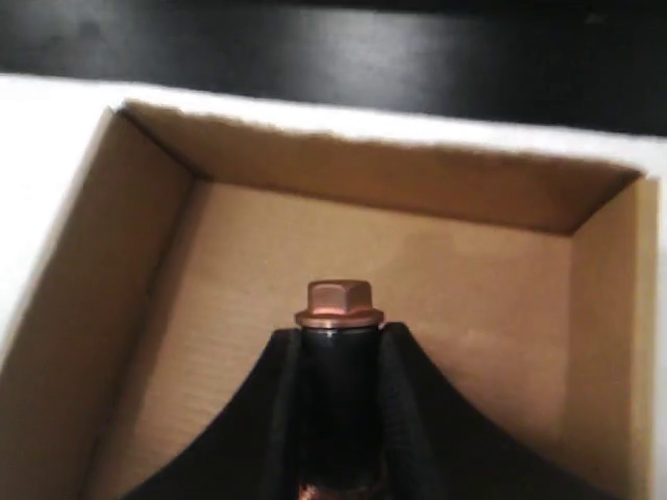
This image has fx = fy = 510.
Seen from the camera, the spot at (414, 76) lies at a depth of 231mm.
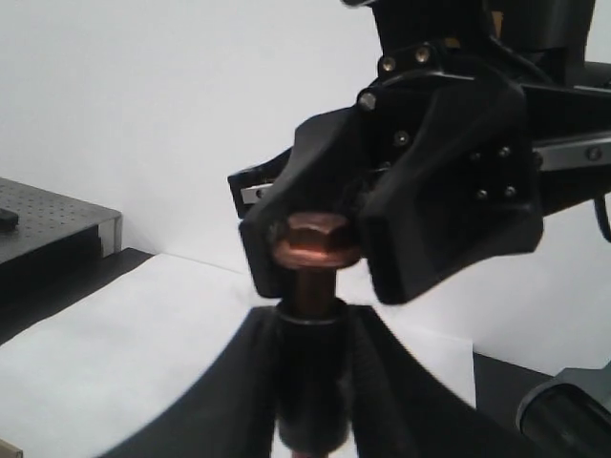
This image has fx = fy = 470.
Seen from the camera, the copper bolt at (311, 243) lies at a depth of 103mm.
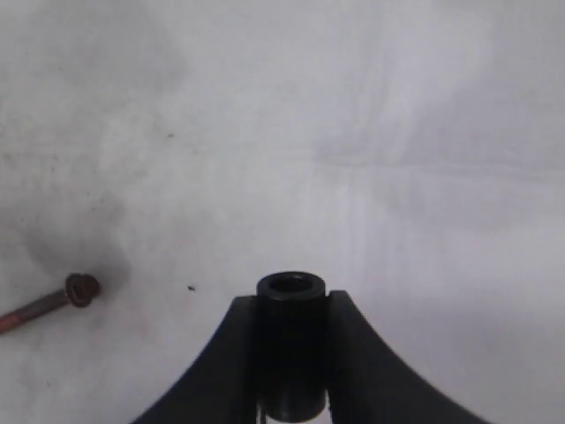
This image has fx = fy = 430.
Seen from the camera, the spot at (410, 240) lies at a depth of 228mm.
